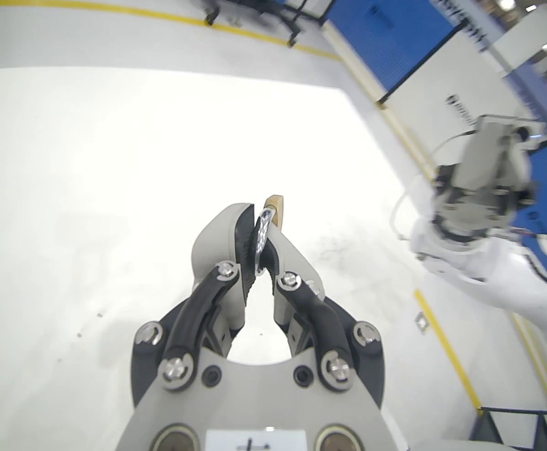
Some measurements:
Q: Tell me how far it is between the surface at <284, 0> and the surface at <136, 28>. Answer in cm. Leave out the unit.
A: 205.3
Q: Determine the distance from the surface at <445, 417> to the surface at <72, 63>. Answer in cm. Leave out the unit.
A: 308.3
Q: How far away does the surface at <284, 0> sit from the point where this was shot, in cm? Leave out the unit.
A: 243.4
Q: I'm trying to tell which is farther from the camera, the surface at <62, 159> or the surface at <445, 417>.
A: surface at <445, 417>
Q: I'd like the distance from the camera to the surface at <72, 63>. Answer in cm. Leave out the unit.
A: 99.6
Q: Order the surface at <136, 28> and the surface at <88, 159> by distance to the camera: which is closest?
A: surface at <88, 159>
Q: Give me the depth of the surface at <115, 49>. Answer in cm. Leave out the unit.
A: 116.5
